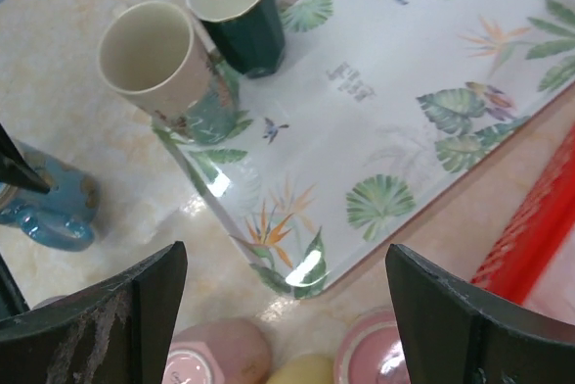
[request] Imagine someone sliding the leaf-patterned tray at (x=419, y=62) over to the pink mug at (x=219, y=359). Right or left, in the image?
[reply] Left
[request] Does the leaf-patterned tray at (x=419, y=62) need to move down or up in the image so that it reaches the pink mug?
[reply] Down
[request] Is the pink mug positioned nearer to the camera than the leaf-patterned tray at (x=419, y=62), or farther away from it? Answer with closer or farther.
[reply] Closer
